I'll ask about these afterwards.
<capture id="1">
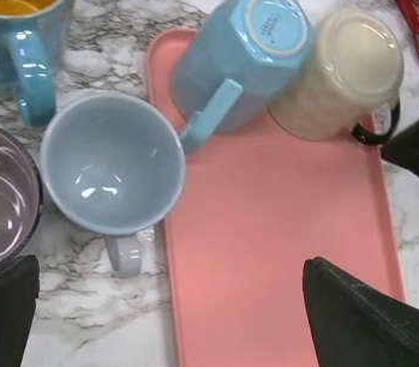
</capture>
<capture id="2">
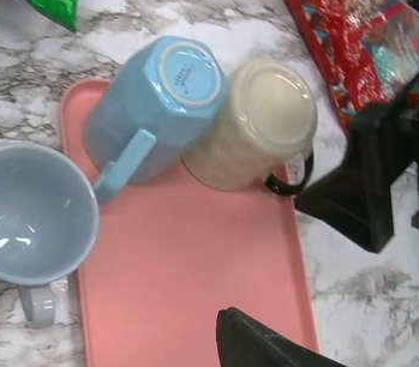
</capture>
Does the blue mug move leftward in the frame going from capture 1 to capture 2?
yes

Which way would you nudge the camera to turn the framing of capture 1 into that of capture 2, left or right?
right

